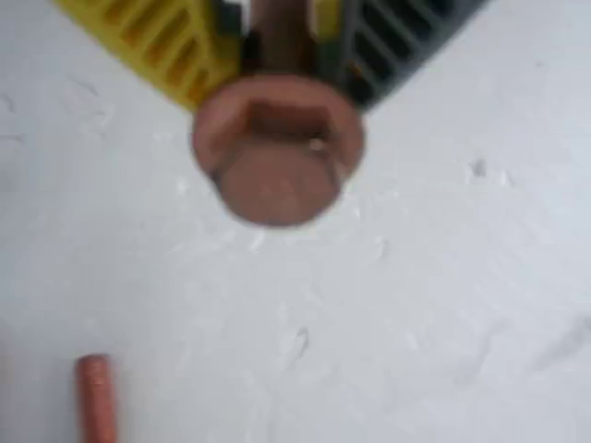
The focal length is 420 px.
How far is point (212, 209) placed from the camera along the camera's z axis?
0.254 m

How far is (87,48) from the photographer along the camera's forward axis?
0.814 ft

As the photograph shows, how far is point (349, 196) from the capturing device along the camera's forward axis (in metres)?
0.249

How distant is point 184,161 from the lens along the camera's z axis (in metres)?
0.252

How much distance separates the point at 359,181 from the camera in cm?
24.8
